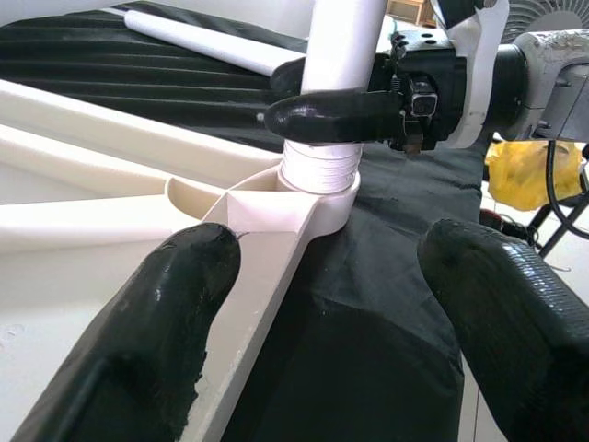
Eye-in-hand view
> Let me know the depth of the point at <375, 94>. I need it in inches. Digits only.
7.5
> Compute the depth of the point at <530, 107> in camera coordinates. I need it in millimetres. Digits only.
196
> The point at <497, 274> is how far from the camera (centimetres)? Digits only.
7.0
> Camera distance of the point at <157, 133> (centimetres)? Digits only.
28.5
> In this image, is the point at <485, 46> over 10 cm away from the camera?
Yes.
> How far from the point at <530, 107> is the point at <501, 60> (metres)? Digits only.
0.029
